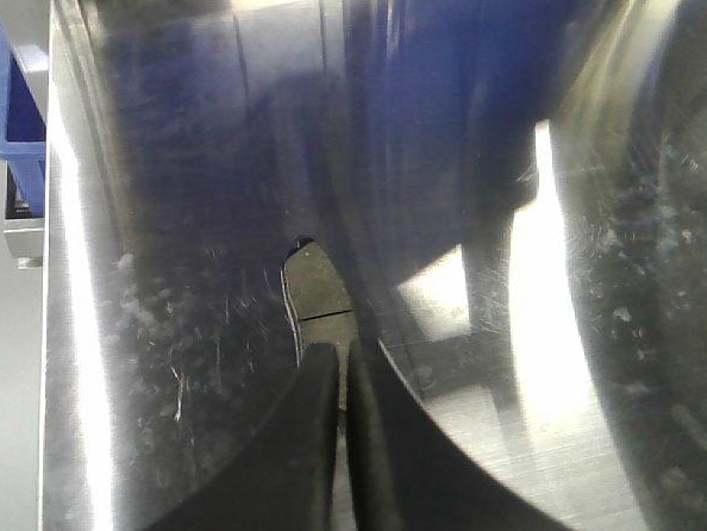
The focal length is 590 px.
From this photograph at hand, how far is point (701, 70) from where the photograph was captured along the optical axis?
0.496 metres

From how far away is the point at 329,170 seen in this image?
394mm

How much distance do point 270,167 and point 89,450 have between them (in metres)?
0.198

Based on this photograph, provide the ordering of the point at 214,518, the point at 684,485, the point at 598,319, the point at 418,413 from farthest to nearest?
the point at 598,319 > the point at 684,485 > the point at 418,413 > the point at 214,518

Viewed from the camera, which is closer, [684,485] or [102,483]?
[102,483]

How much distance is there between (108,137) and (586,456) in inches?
13.62

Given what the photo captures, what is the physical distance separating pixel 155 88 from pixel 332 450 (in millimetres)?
390

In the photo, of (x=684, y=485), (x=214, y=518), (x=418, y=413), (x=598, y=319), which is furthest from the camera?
(x=598, y=319)

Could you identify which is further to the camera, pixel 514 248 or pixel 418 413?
pixel 514 248

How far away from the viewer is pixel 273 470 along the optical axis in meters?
0.073

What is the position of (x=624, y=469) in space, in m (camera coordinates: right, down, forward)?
(0.142, 0.107, 0.319)

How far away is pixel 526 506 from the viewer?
0.068 metres

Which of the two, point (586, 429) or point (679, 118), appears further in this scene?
point (679, 118)

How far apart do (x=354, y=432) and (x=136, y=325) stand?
254 millimetres

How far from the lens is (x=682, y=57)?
50.2 cm

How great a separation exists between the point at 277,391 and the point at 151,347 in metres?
0.073

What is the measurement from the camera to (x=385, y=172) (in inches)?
15.69

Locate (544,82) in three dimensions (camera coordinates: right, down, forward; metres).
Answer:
(0.151, -0.144, 0.462)

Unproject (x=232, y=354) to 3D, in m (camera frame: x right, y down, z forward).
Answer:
(-0.066, 0.048, 0.323)

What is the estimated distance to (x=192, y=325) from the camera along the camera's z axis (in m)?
0.329

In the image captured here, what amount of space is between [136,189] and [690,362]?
1.152 feet

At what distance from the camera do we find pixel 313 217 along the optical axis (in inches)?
14.71

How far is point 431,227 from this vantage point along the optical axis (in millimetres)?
380
